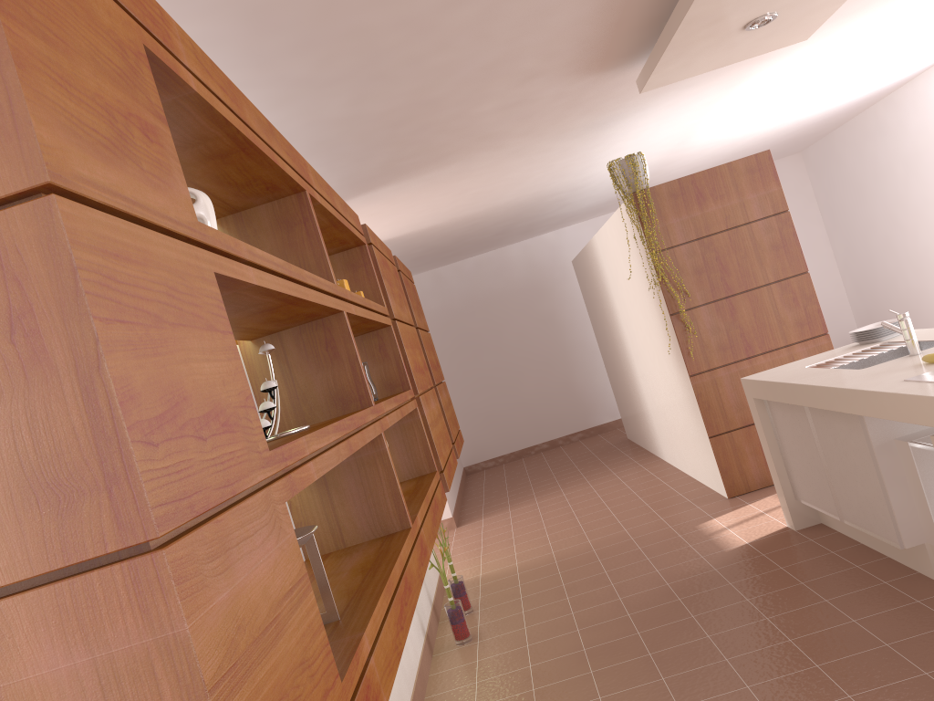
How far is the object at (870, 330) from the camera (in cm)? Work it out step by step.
Edges: (849, 333), (897, 332)
Real size ≈ 23.6 cm
Size in the image = √((897 − 849)² + (333 − 332)²) = 48 px
Focal length ≈ 810 px
Depth = focal length × real size ÷ size in the image = 810 × 23.6 ÷ 48 = 398.2 cm
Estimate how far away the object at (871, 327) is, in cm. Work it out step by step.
Edges: (849, 332), (898, 329)
Real size ≈ 24.3 cm
Size in the image = √((898 − 849)² + (332 − 329)²) = 49 px
Depth = focal length × real size ÷ size in the image = 810 × 24.3 ÷ 49 = 401.7 cm
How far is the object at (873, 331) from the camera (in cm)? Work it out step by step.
Edges: (853, 341), (894, 331)
Real size ≈ 21.0 cm
Size in the image = √((894 − 853)² + (341 − 331)²) = 42 px
Depth = focal length × real size ÷ size in the image = 810 × 21.0 ÷ 42 = 405.0 cm
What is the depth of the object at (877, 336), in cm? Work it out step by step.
Edges: (851, 336), (901, 334)
Real size ≈ 24.6 cm
Size in the image = √((901 − 851)² + (336 − 334)²) = 50 px
Depth = focal length × real size ÷ size in the image = 810 × 24.6 ÷ 50 = 398.5 cm
